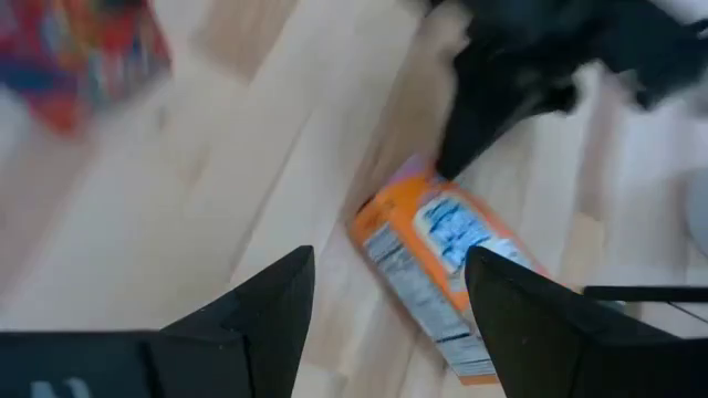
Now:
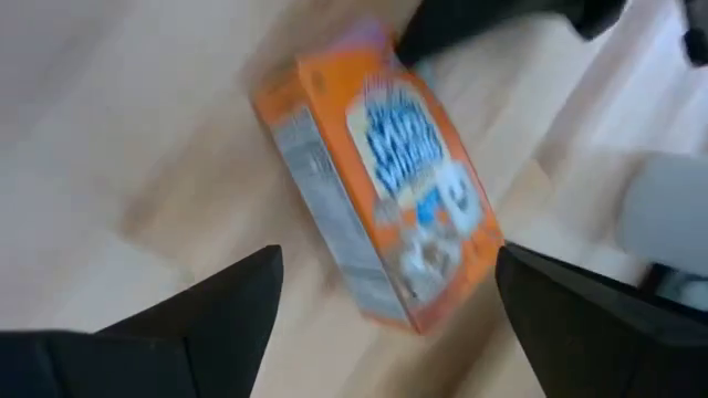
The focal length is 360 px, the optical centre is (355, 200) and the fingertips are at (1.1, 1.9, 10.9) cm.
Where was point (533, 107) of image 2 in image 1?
[555, 174]
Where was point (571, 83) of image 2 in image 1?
[578, 147]
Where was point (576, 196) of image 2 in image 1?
[635, 230]
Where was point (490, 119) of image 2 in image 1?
[523, 194]
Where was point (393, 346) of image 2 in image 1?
out of view
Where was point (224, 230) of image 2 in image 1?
[351, 337]
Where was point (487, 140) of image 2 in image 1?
[529, 211]
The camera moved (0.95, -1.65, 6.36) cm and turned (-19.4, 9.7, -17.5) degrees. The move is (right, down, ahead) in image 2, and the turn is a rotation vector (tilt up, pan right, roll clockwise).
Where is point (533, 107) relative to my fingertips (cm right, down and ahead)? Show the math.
Match in image 1: (555, 174)
Lens distortion: small
Without the rotation = (555, 174) rotated by (19.4, -9.7, 17.5) degrees = (507, 106)
Shift in x = 507 − 533 = -26 px
Pixels from centre = 507 − 355 = 152 px
Depth = (focal length × move right − pixels from centre × move ahead) / shift = (360 × 0.95 − 152 × 6.36) / (-26) = (342 − 966.72) / (-26) = -624.72 / (-26) = 24.0 cm
Right of the camera = (x − centre x) × depth / focal length = (533 − 355) × 24.0 / 360 = 11.9 cm
Down from the camera = (y − centre y) × depth / focal length = (107 − 200) × 24.0 / 360 = -6.2 cm
From the fingertips = (right, down, depth) − fingertips = (11.9, -6.2, 24.0) − (1.1, 1.9, 10.9) = (10.8, -8.1, 13.1) cm
Is that point where the fingertips would close? no
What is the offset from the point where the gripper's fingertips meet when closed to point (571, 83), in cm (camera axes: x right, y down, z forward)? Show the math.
Match in image 1: (578, 147)
Lens distortion: small
Without the rotation = (578, 147) rotated by (19.4, -9.7, 17.5) degrees = (538, 87)
Shift in x = 538 − 571 = -33 px
Pixels from centre = 538 − 355 = 183 px
Depth = (focal length × move right − pixels from centre × move ahead) / shift = (360 × 0.95 − 183 × 6.36) / (-33) = (342 − 1163.88) / (-33) = -821.88 / (-33) = 24.9 cm
Right of the camera ≈ 15.2 cm
Down from the camera ≈ -8.2 cm
From the fingertips = (right, down, depth) − fingertips = (15.2, -8.2, 24.9) − (1.1, 1.9, 10.9) = (14.1, -10.1, 14.0) cm
Is that point where the fingertips would close? no
